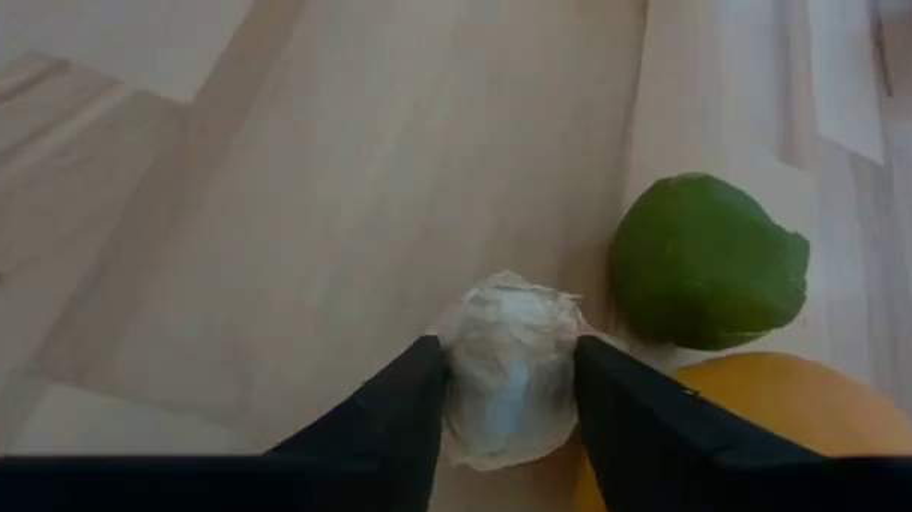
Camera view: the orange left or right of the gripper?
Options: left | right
right
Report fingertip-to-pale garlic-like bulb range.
1.1 centimeters
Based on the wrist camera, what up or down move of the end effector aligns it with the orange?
down by 0.7 centimeters
